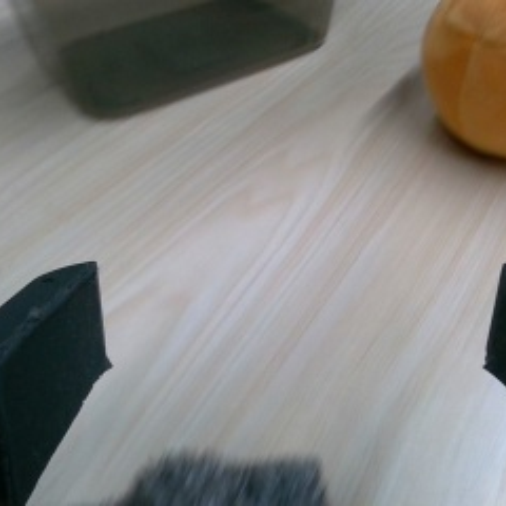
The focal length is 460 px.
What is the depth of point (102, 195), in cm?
24.1
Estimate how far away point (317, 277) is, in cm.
20.5
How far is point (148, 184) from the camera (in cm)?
24.6
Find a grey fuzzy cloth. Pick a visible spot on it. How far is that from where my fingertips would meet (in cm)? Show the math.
Where the fingertips would meet: at (293, 283), depth ~ 11.4 cm
Grey fuzzy cloth: at (190, 479), depth ~ 12.1 cm
Ahead = object depth - fingertip depth = 12.1 - 11.4 = 0.7 cm
Right of the fingertips ~ -2.7 cm
Down from the fingertips ~ 5.3 cm
Total distance = sqrt(ahead**2 + right**2 + down**2) = sqrt(0.7**2 + (-2.7)**2 + 5.3**2) = 6.0 cm
